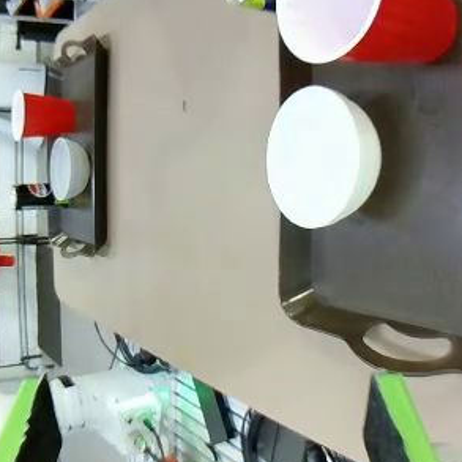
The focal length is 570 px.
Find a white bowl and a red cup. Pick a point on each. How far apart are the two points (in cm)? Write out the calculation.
White bowl: pixel (324, 152), depth ≈ 43.2 cm
Red cup: pixel (355, 2), depth ≈ 34.5 cm
Difference across the image ≈ 8.9 cm
Depth difference = 43.2 - 34.5 = 8.7 cm
Straight-line distance = √(difference across the image² + depth difference²) = √(8.9² + 8.7²) = 12.4 cm
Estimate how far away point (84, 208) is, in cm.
103.0
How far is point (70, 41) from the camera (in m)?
1.053
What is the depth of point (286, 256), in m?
0.530
